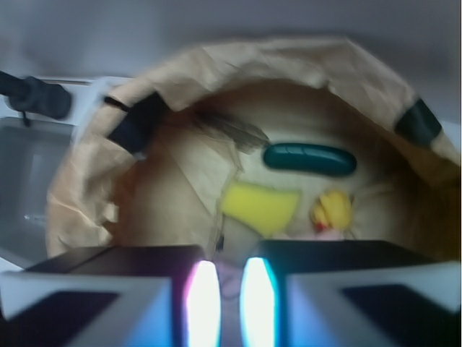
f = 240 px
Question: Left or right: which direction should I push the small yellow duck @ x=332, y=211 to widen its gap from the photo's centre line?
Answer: right

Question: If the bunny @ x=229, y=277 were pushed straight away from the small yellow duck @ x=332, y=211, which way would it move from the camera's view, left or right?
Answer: left

